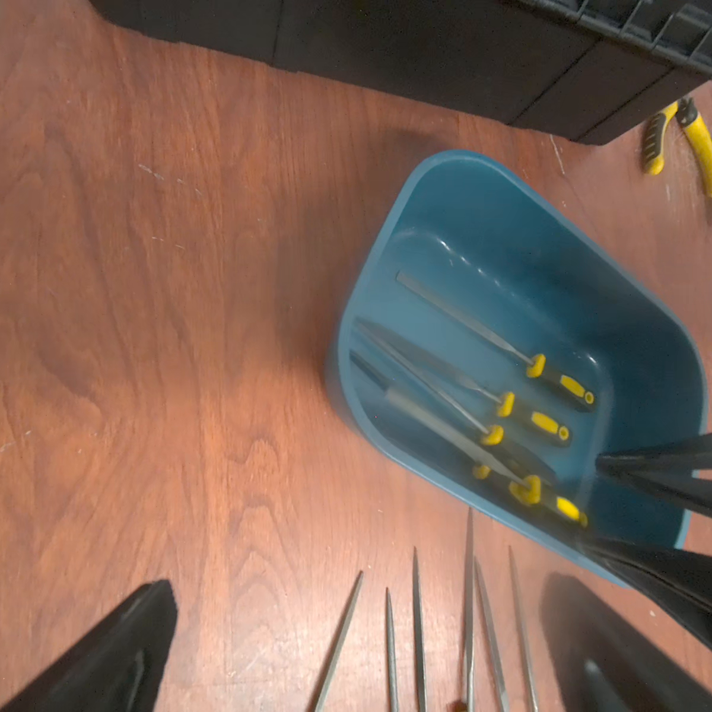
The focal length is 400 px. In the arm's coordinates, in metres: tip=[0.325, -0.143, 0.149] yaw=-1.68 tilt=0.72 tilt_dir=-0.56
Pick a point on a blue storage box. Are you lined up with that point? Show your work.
Blue storage box: pixel (474, 235)
Spot straight below the gripper: (273, 500)
Gap right in the image ≈ 0.125 m
Gap up in the image ≈ 0.158 m
Image right, in the arm's axes = (cos(yaw), sin(yaw)) = (cos(-1.68), sin(-1.68)) = (-0.109, -0.994)
Image up, in the arm's axes = (-sin(yaw), cos(yaw)) = (0.994, -0.109)
Move = gap right · image right + gap up · image up = 0.125 · (-0.109, -0.994) + 0.158 · (0.994, -0.109) = (0.143, -0.141) m
Target = tip + move = (0.325, -0.143) + (0.143, -0.141) = (0.468, -0.284) m
Distance to move = √(0.143² + (-0.141)²) = 0.201 m
Lined up (within 0.02 m)? 0.201 ≥ 0.02, so no
